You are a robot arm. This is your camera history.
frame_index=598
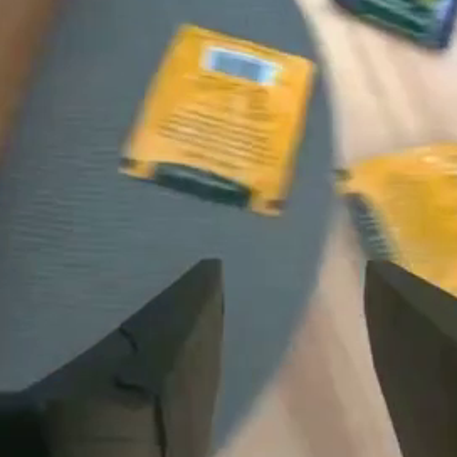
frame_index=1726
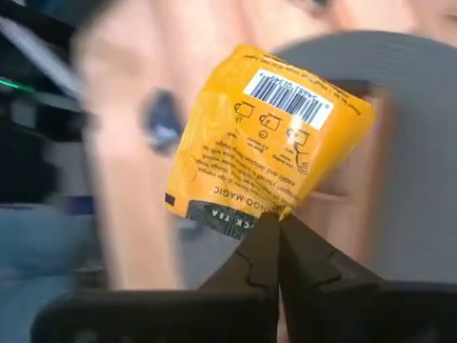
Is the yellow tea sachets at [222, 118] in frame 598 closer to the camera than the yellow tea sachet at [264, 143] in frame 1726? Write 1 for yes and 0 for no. 0
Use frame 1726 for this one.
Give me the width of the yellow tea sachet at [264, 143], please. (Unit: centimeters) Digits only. 5.5
